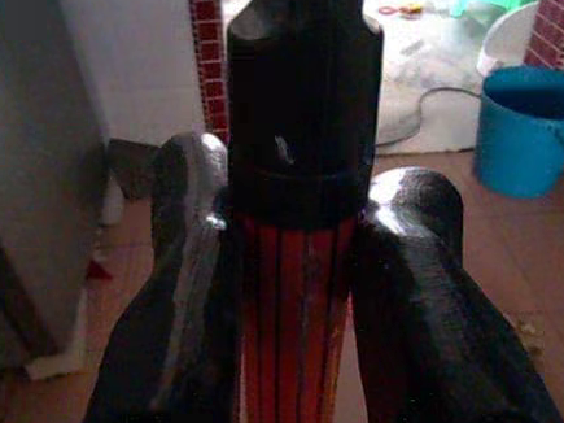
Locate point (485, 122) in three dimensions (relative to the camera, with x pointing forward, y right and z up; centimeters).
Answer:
(121.1, 46.1, 20.3)

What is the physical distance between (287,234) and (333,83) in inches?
1.00

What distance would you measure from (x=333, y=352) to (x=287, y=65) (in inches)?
2.47

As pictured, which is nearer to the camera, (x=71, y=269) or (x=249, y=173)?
(x=249, y=173)

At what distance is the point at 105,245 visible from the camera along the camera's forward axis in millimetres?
1164

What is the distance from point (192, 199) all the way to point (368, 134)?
3.1cm

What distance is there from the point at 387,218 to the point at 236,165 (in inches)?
1.02

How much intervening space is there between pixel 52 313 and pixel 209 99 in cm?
61.9

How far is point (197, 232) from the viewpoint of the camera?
0.079 m

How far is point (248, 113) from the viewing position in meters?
0.073

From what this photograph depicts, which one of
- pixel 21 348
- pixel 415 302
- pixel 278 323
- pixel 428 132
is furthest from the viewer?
pixel 428 132

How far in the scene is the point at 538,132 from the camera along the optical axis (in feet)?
3.678

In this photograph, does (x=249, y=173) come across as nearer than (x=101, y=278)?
Yes

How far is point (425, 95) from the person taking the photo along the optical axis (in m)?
1.631

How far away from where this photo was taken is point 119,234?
1.191 m

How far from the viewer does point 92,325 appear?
1006mm

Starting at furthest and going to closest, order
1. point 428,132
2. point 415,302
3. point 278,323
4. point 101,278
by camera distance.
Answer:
point 428,132 → point 101,278 → point 278,323 → point 415,302

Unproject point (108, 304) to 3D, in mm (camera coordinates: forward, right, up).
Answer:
(1042, -345, -183)

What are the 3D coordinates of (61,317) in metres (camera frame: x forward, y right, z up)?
(0.883, -0.372, -0.178)

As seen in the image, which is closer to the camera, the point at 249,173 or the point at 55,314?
the point at 249,173

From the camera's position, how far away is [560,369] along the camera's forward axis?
3.097ft

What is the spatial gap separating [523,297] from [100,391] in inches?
43.65

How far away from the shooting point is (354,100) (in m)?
0.071
